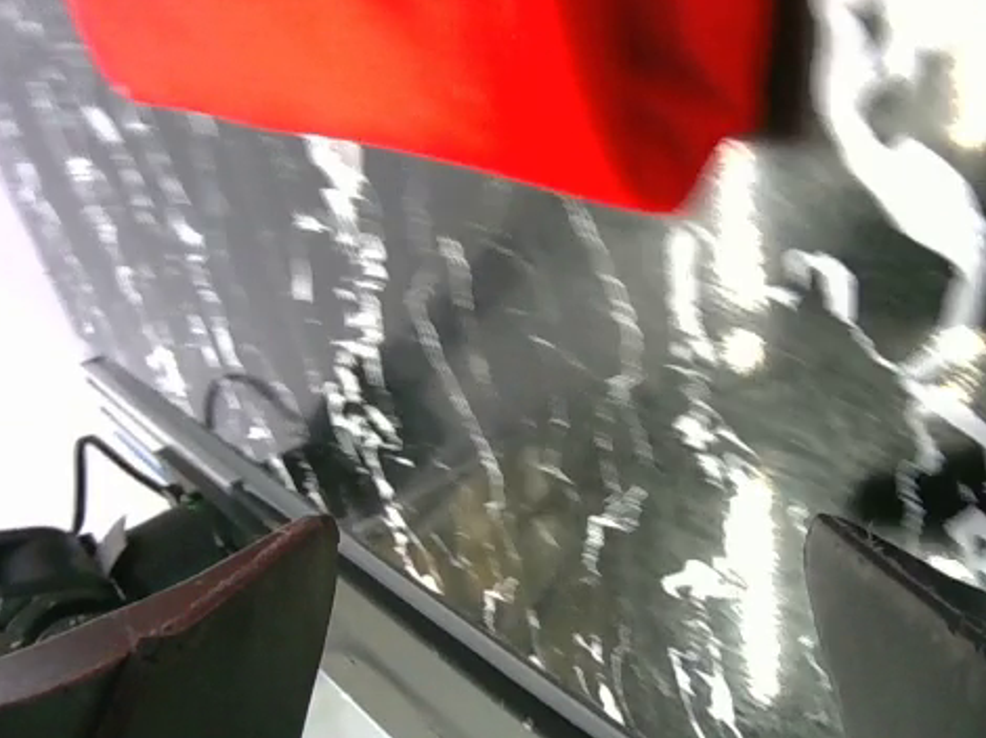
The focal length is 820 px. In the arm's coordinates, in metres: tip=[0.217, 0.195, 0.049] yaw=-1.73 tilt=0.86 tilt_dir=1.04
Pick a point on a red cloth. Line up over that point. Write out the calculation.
Red cloth: at (577, 55)
Where the gripper would land: (707, 446)
Offset right in the picture ≈ -0.004 m
Offset up in the picture ≈ 0.078 m
Picture right, in the arm's axes = (cos(yaw), sin(yaw)) = (cos(-1.73), sin(-1.73)) = (-0.159, -0.987)
Picture up, in the arm's axes = (-sin(yaw), cos(yaw)) = (0.987, -0.159)
Move = offset right × picture right + offset up × picture up = -0.004 × (-0.159, -0.987) + 0.078 × (0.987, -0.159) = (0.078, -0.008) m
New position = tip + move = (0.217, 0.195) + (0.078, -0.008) = (0.295, 0.187) m
Length of the move = √(0.078² + (-0.008)²) = 0.078 m
Already lined up (within 0.02 m)? 0.078 ≥ 0.02, so no
